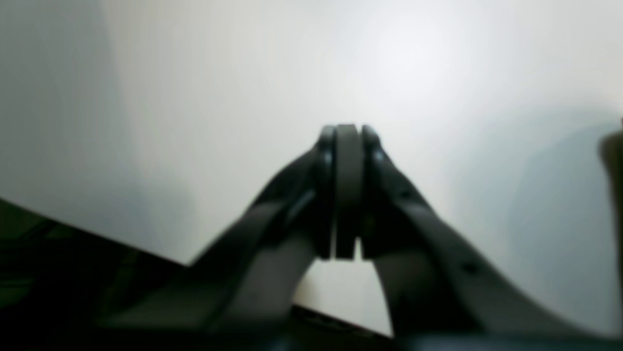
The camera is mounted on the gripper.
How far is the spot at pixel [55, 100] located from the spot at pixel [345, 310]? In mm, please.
205mm
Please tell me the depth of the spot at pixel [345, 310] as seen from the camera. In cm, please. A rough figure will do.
16cm
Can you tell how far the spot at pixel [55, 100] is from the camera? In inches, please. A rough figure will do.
8in
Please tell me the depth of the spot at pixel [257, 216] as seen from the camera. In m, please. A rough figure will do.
0.08m
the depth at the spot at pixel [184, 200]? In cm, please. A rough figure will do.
18cm
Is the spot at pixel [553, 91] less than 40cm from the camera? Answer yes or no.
Yes
